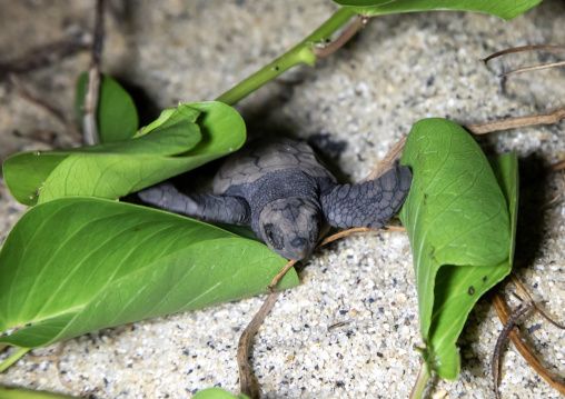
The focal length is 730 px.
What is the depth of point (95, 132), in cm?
25.1
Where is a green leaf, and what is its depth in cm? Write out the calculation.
Pixel: (454, 232)
Endpoints: (452, 379), (456, 126)
Apparent size = sqrt((456 - 452)**2 + (379 - 126)**2) = 253 px
Physical size ~ 5.9 cm
Depth = focal length * physical size / apparent size = 730 * 5.9 / 253 = 17.0 cm
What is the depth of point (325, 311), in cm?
20.0
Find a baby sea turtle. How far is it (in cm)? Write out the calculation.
Pixel: (286, 197)
Endpoints: (139, 192), (404, 199)
Apparent size = sqrt((404 - 139)**2 + (199 - 192)**2) = 265 px
Physical size ~ 8.0 cm
Depth = focal length * physical size / apparent size = 730 * 8.0 / 265 = 22.0 cm
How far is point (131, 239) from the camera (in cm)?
17.9
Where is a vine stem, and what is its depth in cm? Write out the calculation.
Pixel: (289, 58)
Endpoints: (224, 102), (354, 12)
Apparent size = sqrt((354 - 224)**2 + (102 - 12)**2) = 158 px
Physical size ~ 4.6 cm
Depth = focal length * physical size / apparent size = 730 * 4.6 / 158 = 21.3 cm
